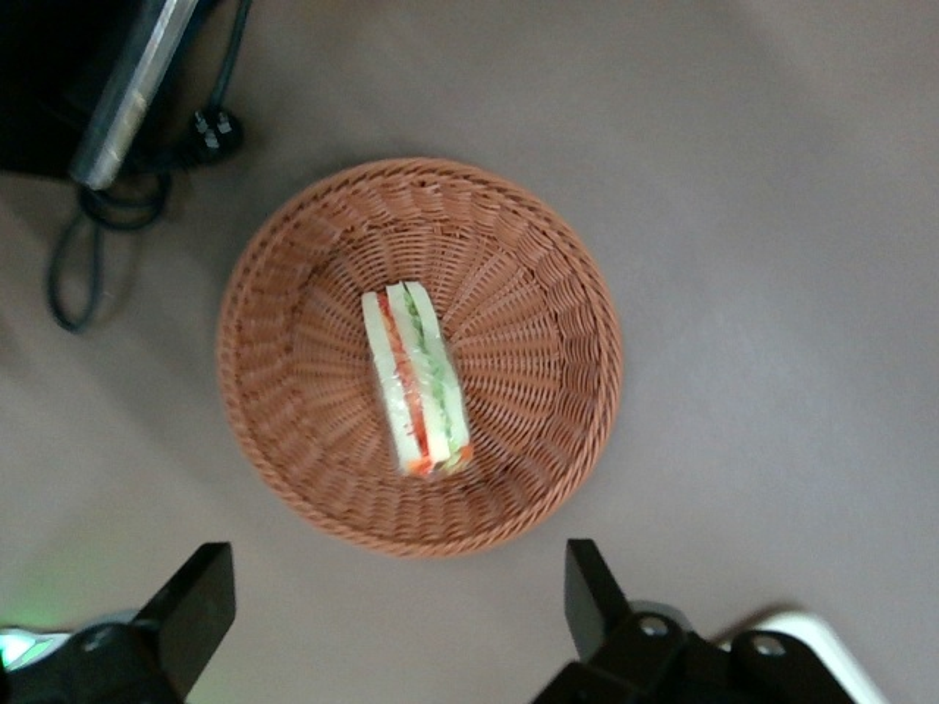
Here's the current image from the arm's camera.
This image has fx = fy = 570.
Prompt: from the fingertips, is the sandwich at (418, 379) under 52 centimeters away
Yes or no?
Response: Yes.

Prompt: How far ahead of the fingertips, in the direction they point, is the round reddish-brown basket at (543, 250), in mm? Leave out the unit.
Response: 255

